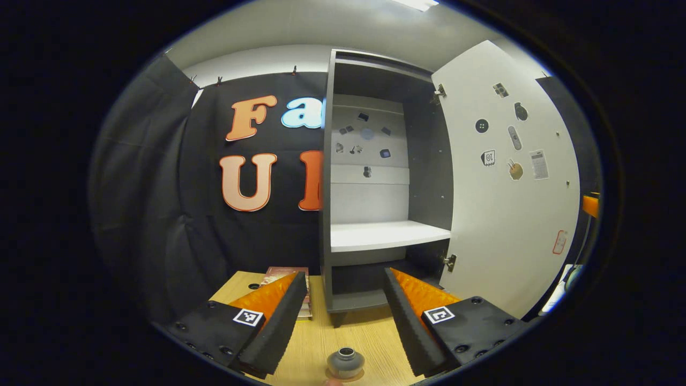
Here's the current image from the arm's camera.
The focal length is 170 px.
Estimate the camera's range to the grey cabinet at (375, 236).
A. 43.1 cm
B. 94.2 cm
A.

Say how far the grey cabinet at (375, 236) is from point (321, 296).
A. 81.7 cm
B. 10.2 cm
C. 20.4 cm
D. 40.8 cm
D.

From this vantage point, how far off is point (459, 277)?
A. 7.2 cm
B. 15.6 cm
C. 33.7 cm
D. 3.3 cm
C.

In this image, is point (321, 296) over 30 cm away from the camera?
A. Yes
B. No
A.

